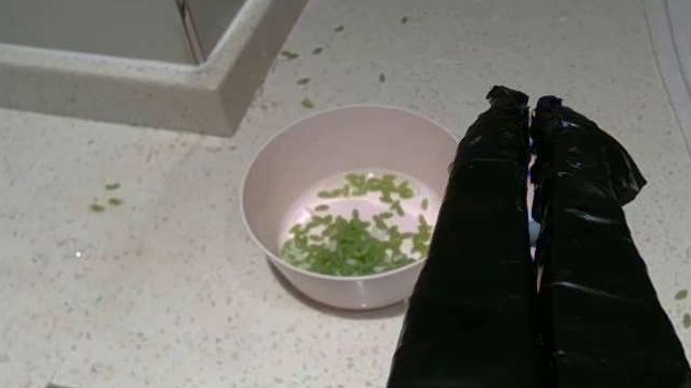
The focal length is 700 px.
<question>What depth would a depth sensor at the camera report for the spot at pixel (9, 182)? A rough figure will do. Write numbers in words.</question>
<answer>Forty-six centimetres</answer>
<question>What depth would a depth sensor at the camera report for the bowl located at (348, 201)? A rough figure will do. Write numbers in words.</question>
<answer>Forty-one centimetres</answer>
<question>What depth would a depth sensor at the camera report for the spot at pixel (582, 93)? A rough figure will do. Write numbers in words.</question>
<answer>Forty-six centimetres</answer>
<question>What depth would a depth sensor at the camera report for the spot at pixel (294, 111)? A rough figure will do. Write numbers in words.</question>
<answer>Forty-seven centimetres</answer>
